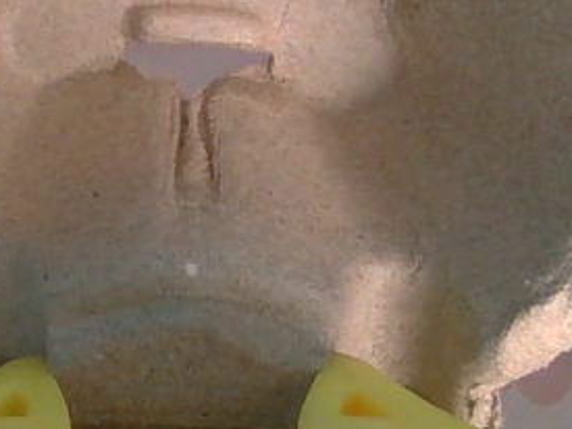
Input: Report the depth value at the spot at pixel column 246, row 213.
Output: 92 millimeters
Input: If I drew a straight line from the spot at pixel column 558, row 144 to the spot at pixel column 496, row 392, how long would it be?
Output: 28 millimeters
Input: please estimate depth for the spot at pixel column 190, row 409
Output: 88 millimeters
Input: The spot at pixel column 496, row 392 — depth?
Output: 96 millimeters
